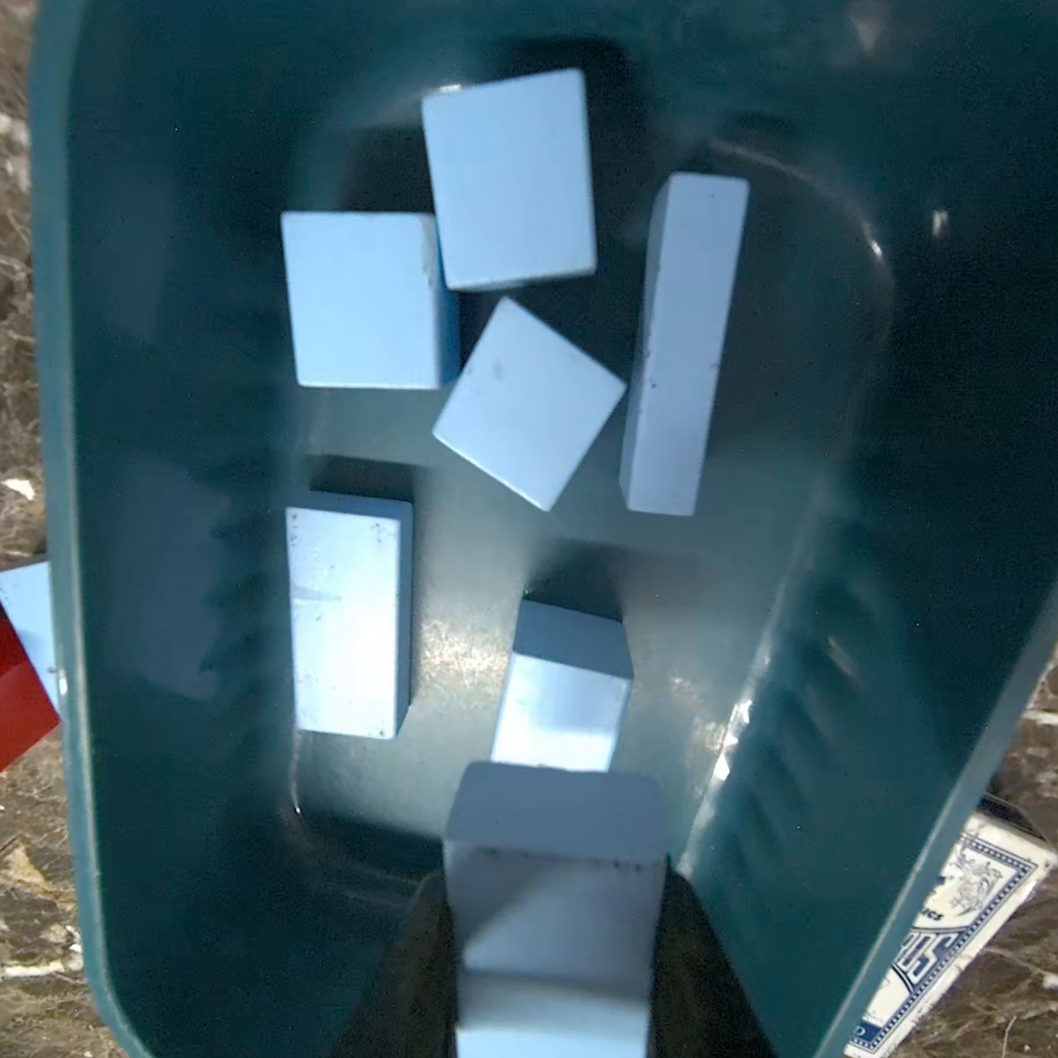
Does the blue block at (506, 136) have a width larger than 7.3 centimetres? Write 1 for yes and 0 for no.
0
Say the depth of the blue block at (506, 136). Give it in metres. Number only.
0.111
